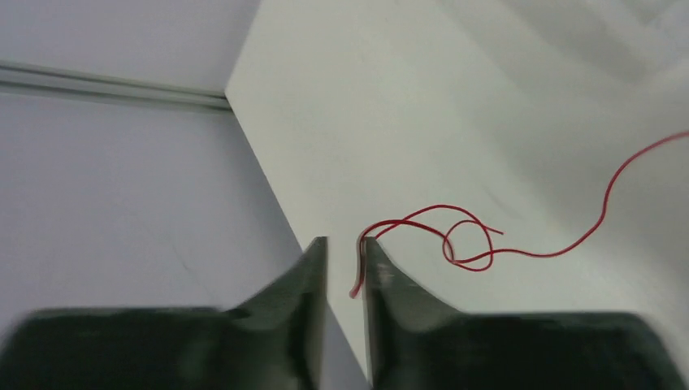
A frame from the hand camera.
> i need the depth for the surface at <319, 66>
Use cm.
46.4 cm
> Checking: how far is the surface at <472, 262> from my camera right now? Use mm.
322 mm
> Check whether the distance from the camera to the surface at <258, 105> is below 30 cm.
No
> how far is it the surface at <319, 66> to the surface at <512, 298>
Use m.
0.356 m
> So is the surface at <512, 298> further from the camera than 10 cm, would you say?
Yes
